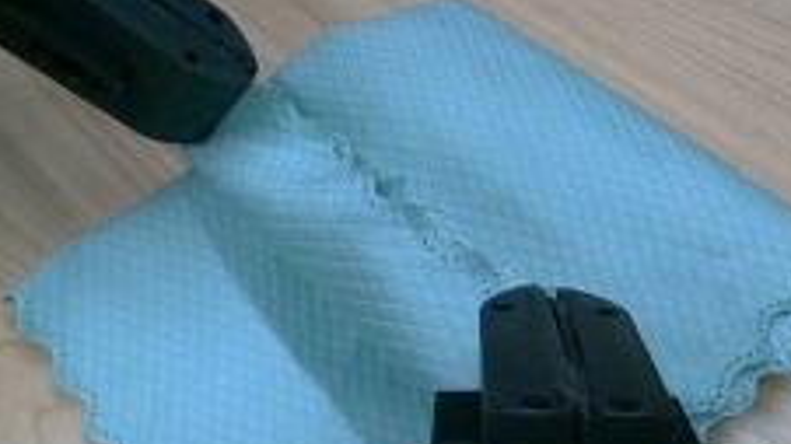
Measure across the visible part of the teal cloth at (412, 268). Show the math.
Physical size ~ 13.3 cm
Opposite edges: (83, 397), (706, 154)
Size in the image = sqrt((706 - 83)**2 + (397 - 154)**2) = 669 px
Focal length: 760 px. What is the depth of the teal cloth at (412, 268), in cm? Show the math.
Depth = focal length * physical size / size in the image = 760 * 13.3 / 669 = 15.1 cm
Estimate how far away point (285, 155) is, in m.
0.152
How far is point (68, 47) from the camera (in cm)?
13.2
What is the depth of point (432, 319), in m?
0.127
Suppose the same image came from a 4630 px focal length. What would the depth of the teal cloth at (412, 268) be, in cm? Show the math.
Depth = focal length * physical size / size in the image = 4630 * 13.3 / 669 = 92.0 cm
